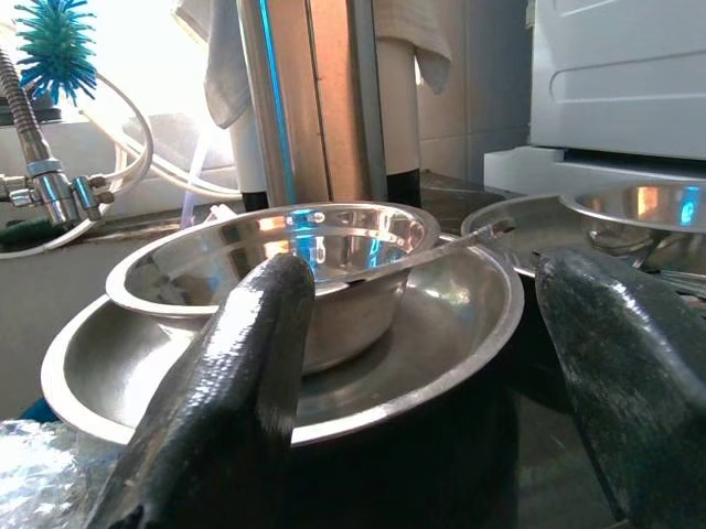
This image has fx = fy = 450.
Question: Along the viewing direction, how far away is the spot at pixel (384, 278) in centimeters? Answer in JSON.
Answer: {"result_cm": 15.1}

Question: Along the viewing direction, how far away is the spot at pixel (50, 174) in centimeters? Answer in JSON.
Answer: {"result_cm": 34.3}

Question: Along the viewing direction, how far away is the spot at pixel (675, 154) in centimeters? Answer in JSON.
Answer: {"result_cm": 33.0}

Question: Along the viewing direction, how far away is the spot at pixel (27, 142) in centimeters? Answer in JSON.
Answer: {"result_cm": 34.0}

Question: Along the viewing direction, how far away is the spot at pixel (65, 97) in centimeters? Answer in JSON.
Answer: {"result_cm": 38.1}

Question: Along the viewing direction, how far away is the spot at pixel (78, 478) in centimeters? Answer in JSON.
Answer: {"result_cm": 12.8}

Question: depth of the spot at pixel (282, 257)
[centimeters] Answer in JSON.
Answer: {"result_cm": 8.9}

